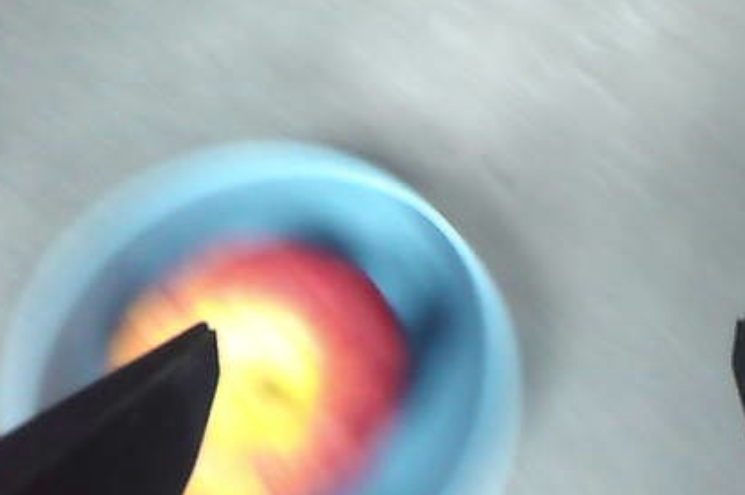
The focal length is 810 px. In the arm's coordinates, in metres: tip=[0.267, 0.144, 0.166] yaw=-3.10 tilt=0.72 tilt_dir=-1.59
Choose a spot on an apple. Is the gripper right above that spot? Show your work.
Apple: at (309, 338)
Where the gripper would land: (458, 387)
Error right in the picture ≈ -0.038 m
Error up in the picture ≈ 0.010 m
Picture right, in the arm's axes = (cos(yaw), sin(yaw)) = (cos(-3.10), sin(-3.10)) = (-0.999, -0.042)
Picture up, in the arm's axes = (-sin(yaw), cos(yaw)) = (0.042, -0.999)
Move = error right × picture right + error up × picture up = -0.038 × (-0.999, -0.042) + 0.010 × (0.042, -0.999) = (0.038, -0.008) m
Target = tip + move = (0.267, 0.144) + (0.038, -0.008) = (0.305, 0.136) m
Distance to move = √(0.038² + (-0.008)²) = 0.039 m
Lined up (within 0.02 m)? 0.039 ≥ 0.02, so no
